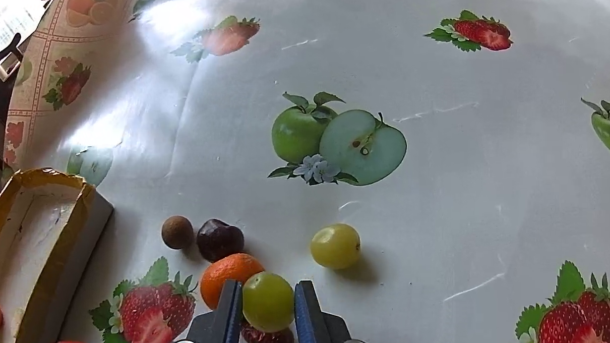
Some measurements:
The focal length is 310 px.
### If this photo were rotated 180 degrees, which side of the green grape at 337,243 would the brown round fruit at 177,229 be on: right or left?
right

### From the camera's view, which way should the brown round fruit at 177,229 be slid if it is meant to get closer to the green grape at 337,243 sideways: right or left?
right

